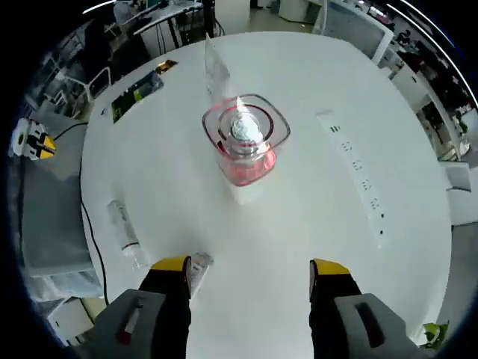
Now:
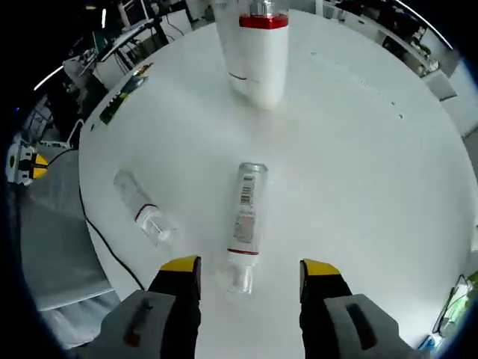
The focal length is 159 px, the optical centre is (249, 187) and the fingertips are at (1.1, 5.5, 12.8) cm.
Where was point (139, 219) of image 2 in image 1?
[124, 250]
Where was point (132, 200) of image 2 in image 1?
[120, 233]
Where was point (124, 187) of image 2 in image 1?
[115, 220]
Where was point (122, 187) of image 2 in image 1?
[113, 219]
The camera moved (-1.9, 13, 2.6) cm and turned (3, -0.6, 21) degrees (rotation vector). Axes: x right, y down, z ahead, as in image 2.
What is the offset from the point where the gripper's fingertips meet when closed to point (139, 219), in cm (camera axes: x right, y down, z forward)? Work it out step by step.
Match in image 1: (124, 250)
Lens distortion: too large to triangulate
Estimated depth ~ 13.8 cm
Right of the camera ~ -11.8 cm
Down from the camera ~ 3.4 cm
Offset = (right, down, depth) - fingertips = (-11.8, 3.4, 13.8) - (1.1, 5.5, 12.8) = (-12.9, -2.1, 1.0) cm
Between the fingers? no
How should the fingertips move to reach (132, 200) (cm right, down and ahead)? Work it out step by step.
Match in image 1: (120, 233)
Lens distortion: too large to triangulate
Estimated depth ~ 14.6 cm
Right of the camera ~ -13.4 cm
Down from the camera ~ 1.4 cm
Offset = (right, down, depth) - fingertips = (-13.4, 1.4, 14.6) - (1.1, 5.5, 12.8) = (-14.5, -4.1, 1.8) cm
Between the fingers? no
